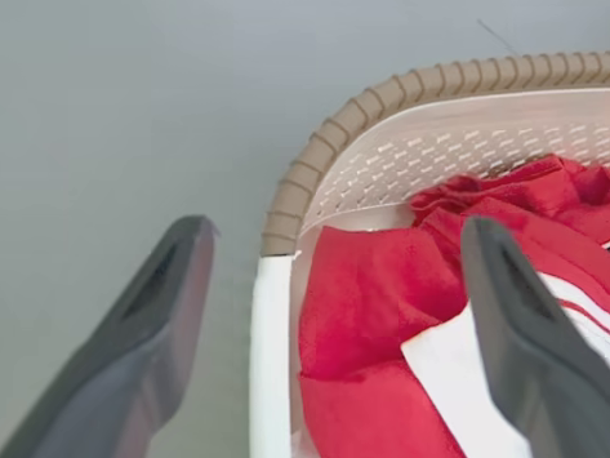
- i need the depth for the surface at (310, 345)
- Approx. 24.8 centimeters.
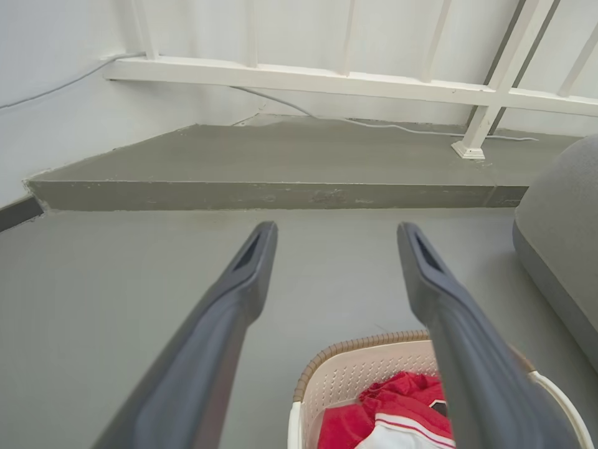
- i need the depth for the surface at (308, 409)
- Approx. 32.1 centimeters.
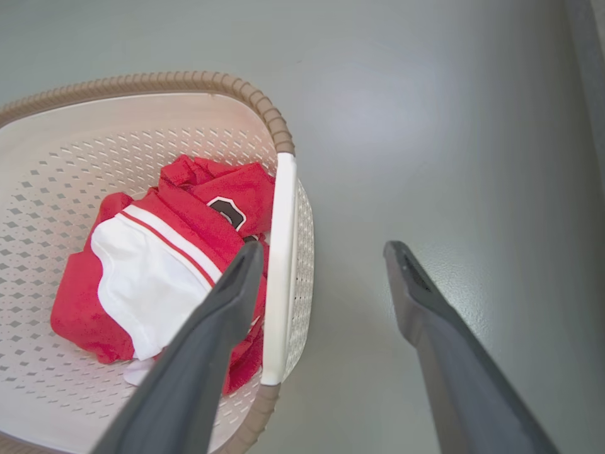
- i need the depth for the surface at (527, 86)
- Approx. 25.0 centimeters.
